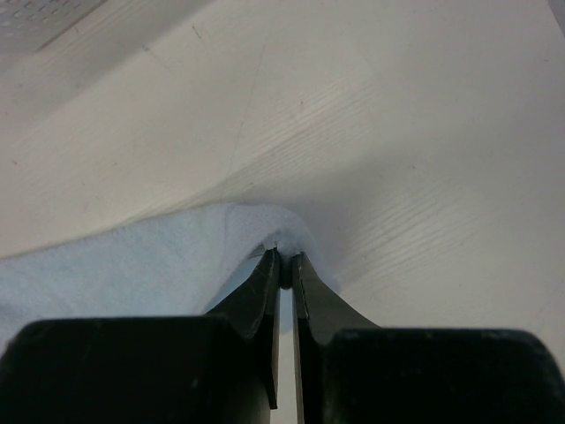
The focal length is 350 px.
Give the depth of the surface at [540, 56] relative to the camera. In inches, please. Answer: approx. 9.6 in
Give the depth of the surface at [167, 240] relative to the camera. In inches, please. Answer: approx. 11.5 in
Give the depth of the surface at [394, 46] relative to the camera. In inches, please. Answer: approx. 9.9 in
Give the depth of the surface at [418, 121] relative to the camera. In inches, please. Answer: approx. 10.1 in
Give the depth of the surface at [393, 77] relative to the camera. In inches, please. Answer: approx. 10.0 in
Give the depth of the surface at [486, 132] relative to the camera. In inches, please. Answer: approx. 10.0 in
